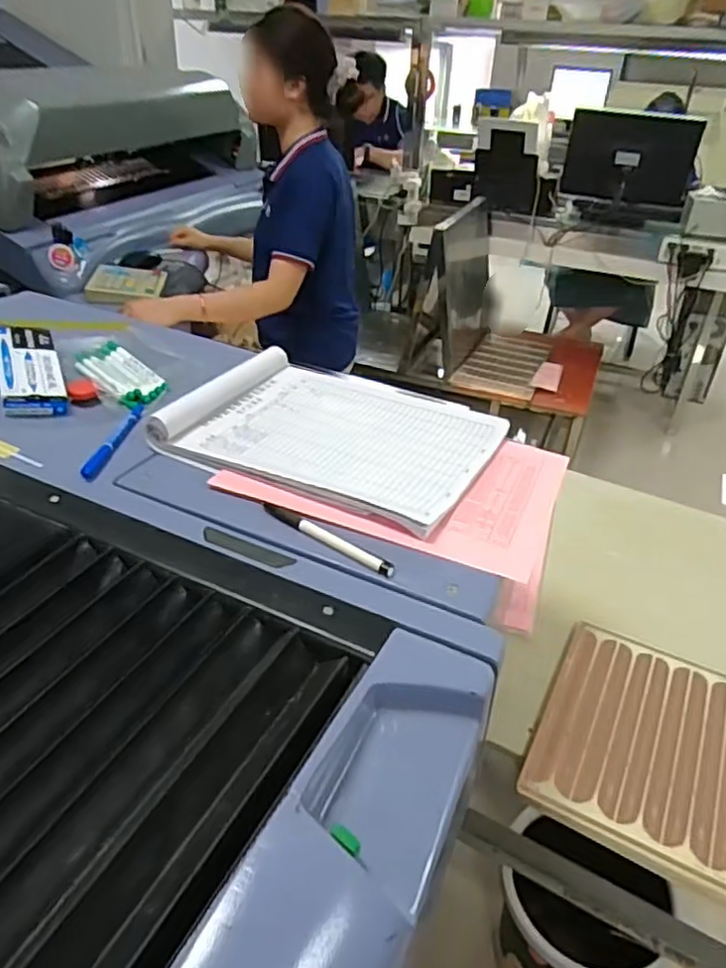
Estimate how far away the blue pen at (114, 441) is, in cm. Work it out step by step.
Edges: (143, 407), (83, 478)
Real size parallel to the image plane ≈ 9.5 cm
Size in the image = sqrt((143 - 83)^2 + (478 - 407)^2) = 93 px
Focal length ≈ 660 px
Depth = focal length * real size / size in the image = 660 * 9.5 / 93 = 67.4 cm
